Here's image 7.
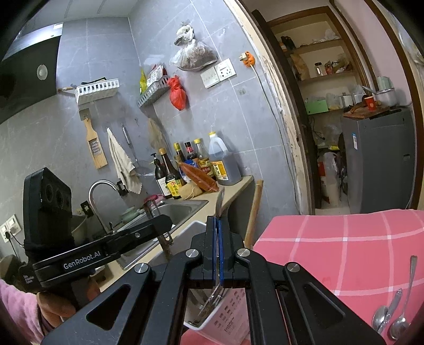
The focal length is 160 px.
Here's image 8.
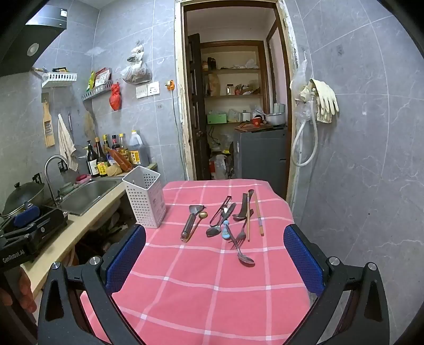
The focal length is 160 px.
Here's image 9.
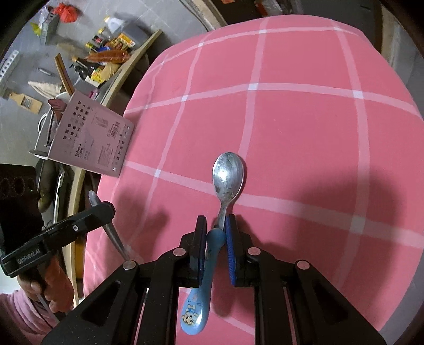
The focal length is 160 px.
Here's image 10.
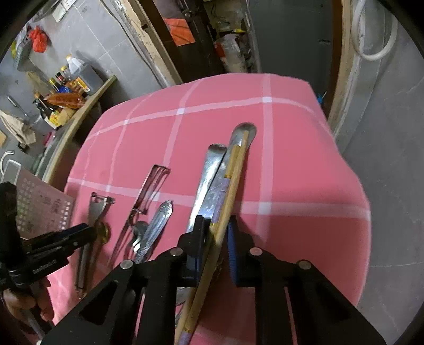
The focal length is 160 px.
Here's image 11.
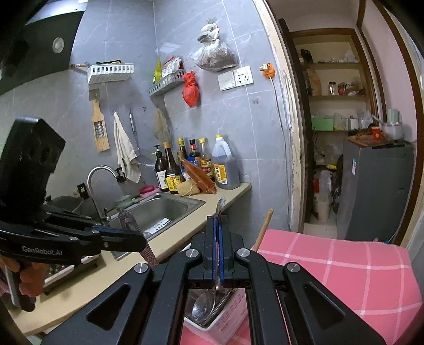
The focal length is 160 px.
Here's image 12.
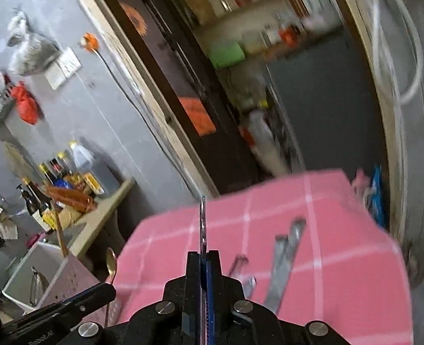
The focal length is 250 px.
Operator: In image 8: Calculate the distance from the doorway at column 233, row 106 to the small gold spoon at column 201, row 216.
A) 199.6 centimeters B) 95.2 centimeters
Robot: A) 199.6 centimeters
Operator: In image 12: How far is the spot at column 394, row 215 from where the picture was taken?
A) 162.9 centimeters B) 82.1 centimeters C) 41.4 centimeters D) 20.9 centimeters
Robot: B) 82.1 centimeters
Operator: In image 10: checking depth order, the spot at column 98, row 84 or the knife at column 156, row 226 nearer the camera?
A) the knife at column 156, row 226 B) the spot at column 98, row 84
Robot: A) the knife at column 156, row 226
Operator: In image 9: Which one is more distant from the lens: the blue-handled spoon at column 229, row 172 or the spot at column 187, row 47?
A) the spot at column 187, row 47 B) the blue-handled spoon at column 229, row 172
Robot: A) the spot at column 187, row 47
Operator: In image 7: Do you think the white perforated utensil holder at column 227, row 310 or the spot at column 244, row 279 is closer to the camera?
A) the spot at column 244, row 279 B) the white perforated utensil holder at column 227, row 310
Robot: A) the spot at column 244, row 279
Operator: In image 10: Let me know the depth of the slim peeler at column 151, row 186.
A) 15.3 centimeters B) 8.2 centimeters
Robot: A) 15.3 centimeters
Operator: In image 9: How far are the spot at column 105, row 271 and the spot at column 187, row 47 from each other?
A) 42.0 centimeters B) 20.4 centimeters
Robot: A) 42.0 centimeters
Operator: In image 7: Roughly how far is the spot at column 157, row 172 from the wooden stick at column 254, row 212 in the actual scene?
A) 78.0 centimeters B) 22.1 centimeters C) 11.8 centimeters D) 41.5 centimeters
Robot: A) 78.0 centimeters
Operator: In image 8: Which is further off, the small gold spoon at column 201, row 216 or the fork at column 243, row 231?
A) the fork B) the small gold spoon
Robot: B) the small gold spoon
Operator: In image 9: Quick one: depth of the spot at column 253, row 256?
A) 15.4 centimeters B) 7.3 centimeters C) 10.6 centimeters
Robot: B) 7.3 centimeters
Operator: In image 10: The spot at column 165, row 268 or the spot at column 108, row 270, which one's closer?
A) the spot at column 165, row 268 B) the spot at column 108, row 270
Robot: A) the spot at column 165, row 268
